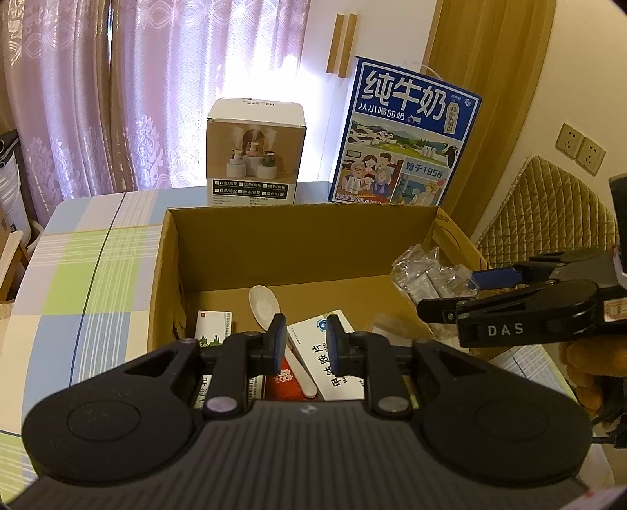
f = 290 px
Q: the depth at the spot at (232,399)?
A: Estimated at 6.1 cm.
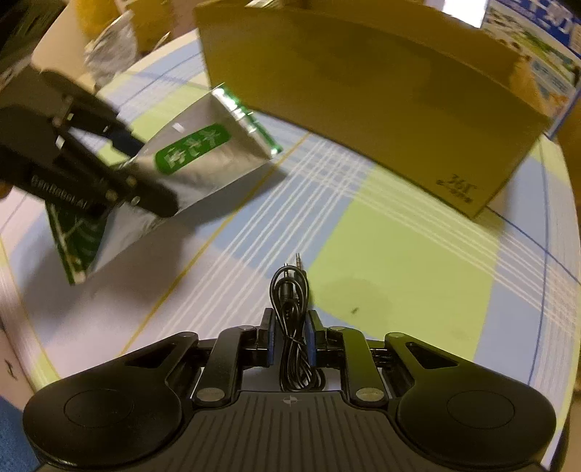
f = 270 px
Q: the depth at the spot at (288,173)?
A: Estimated at 23.2 cm.
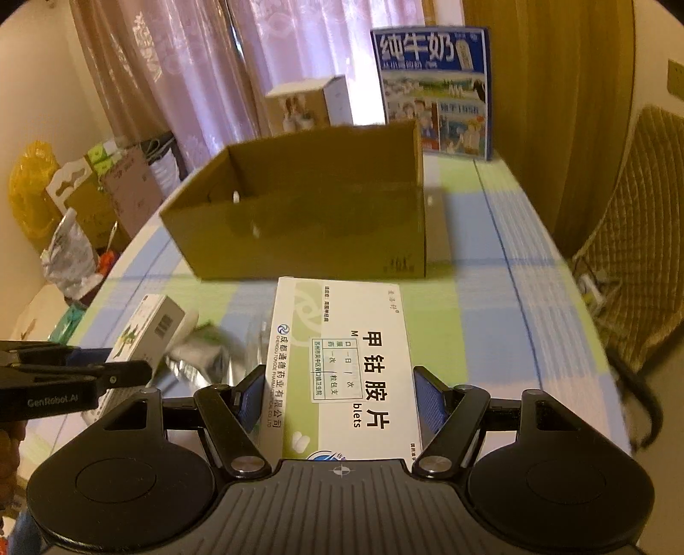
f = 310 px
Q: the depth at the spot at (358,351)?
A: Estimated at 13.3 cm.
